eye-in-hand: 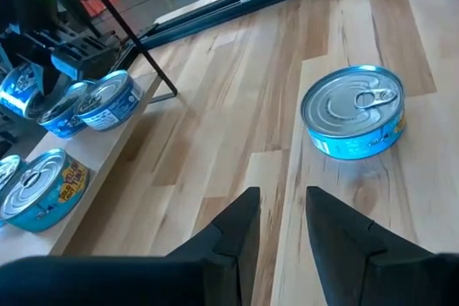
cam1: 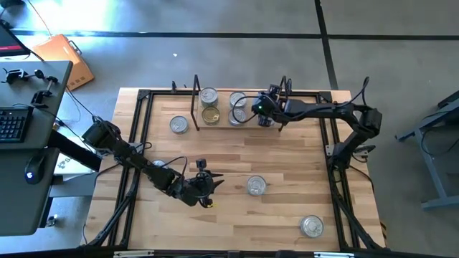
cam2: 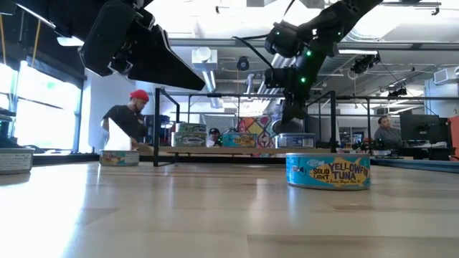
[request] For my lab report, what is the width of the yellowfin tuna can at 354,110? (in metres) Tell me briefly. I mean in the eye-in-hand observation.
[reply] I'd estimate 0.081 metres.
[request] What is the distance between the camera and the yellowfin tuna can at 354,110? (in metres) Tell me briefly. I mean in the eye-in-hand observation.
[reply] About 0.229 metres.
